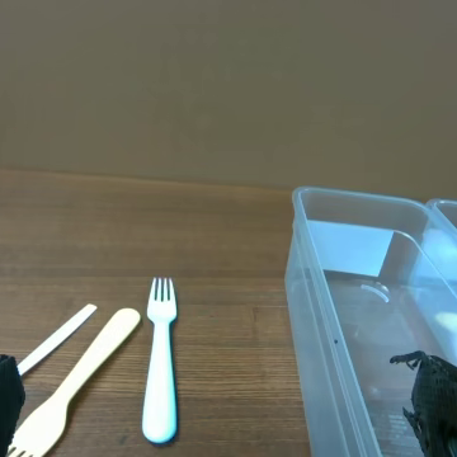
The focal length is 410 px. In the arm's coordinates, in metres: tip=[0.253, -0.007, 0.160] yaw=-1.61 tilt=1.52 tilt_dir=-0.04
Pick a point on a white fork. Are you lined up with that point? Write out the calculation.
White fork: at (160, 391)
Going straight down, the gripper lands: below the picture
Offset right in the picture ≈ -0.022 m
Offset up in the picture ≈ 0.130 m
Picture right, in the arm's axes = (cos(yaw), sin(yaw)) = (cos(-1.61), sin(-1.61)) = (-0.039, -0.999)
Picture up, in the arm's axes = (-sin(yaw), cos(yaw)) = (0.999, -0.039)
Move = offset right · picture right + offset up · picture up = -0.022 · (-0.039, -0.999) + 0.130 · (0.999, -0.039) = (0.131, 0.017) m
Target = tip + move = (0.253, -0.007) + (0.131, 0.017) = (0.384, 0.010) m
Length of the move = √(0.131² + 0.017²) = 0.132 m
Lined up (within 0.02 m)? 0.132 ≥ 0.02, so no
